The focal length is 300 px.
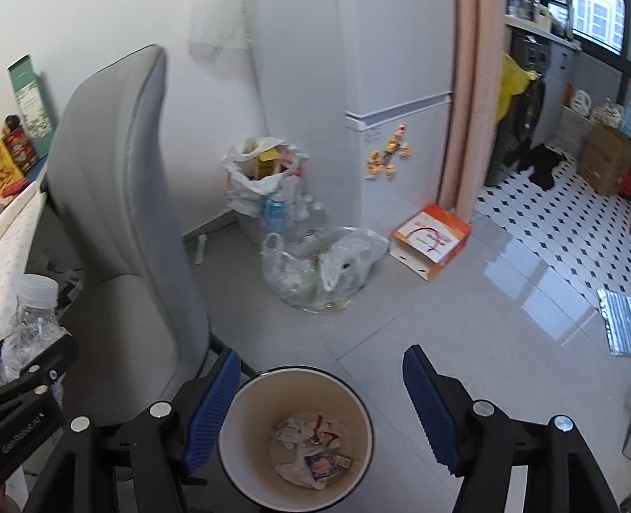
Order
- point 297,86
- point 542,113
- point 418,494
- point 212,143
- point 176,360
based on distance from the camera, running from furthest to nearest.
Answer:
point 542,113 > point 212,143 > point 297,86 > point 418,494 > point 176,360

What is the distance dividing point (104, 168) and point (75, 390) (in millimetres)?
450

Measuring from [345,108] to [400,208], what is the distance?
45.1 centimetres

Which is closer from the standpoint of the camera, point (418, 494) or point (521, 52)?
point (418, 494)

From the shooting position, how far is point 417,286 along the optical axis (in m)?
1.03

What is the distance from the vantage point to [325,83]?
2.320 feet

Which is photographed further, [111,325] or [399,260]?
[399,260]

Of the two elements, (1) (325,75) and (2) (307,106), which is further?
(2) (307,106)

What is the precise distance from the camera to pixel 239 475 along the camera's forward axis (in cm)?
37.1

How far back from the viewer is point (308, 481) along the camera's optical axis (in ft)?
1.63

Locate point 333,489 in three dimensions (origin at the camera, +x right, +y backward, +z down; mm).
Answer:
(33, -448, 445)

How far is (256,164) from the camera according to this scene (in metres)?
1.03

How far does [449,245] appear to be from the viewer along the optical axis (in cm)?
100.5

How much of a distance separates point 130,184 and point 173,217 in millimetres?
144

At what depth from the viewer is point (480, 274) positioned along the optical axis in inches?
40.92

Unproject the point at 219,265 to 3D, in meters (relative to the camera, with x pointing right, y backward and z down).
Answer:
(-0.396, -1.200, 0.033)

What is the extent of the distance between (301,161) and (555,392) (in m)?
1.21

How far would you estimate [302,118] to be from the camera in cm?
89.0

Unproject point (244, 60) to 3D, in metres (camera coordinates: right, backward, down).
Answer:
(-0.259, -0.908, -0.723)

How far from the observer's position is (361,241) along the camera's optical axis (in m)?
0.83

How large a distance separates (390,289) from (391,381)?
33.8 centimetres

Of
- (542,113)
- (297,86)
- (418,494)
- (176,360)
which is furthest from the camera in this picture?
(542,113)

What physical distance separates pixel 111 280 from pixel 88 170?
0.28 meters
